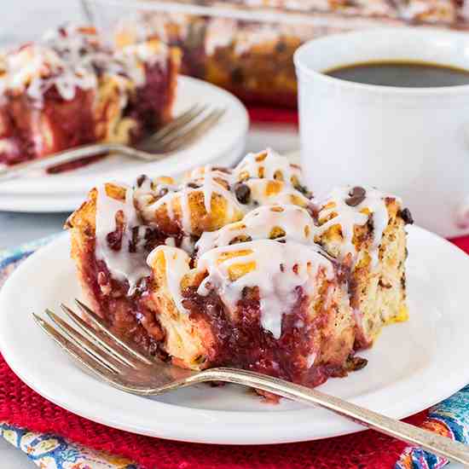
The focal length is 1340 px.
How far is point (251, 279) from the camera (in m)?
0.374
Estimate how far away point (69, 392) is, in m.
0.373
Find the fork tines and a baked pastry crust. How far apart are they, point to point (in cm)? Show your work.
Fork tines: pixel (91, 341), depth ≈ 40.1 cm
Baked pastry crust: pixel (244, 267), depth ≈ 37.6 cm
Difference in the image plane ≈ 5.1 cm
Depth difference = 40.1 - 37.6 = 2.5 cm
Distance = sqrt(difference in the image plane^2 + depth difference^2) = sqrt(5.1^2 + 2.5^2) = 5.7 cm
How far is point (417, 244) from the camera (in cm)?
45.9
